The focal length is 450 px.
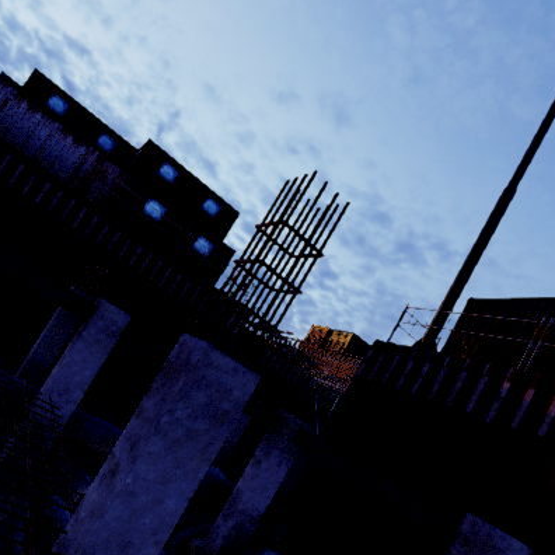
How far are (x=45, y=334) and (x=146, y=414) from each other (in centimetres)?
969

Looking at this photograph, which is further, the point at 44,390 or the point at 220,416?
the point at 44,390

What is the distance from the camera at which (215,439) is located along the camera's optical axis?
11.9ft

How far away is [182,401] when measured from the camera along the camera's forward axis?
3461mm

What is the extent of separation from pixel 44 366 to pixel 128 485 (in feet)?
33.0

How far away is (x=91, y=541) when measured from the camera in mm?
3090

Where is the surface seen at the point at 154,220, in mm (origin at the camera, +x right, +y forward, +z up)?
(-5715, 20413, 2524)

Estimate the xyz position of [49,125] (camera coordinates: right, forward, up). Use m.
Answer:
(-9.35, 18.08, 6.12)

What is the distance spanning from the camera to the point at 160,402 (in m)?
3.57

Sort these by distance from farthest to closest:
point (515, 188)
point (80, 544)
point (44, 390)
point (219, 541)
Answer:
point (515, 188)
point (219, 541)
point (44, 390)
point (80, 544)

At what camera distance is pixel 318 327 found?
1543 inches

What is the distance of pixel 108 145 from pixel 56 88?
137 inches

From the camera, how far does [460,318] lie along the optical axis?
46.5 feet

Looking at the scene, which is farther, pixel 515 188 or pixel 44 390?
pixel 515 188

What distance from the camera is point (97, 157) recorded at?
62.6 feet

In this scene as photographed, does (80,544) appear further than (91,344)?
No

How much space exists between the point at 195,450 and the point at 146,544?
0.86 meters

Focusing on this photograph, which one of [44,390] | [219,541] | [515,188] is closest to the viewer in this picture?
[44,390]

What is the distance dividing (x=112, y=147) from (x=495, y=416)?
22.0 meters

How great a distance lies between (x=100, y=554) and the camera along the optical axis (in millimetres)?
3124

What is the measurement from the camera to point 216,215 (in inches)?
971

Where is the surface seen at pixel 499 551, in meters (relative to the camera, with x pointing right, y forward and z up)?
(2.80, 5.75, -3.52)

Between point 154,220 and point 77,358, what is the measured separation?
1359cm
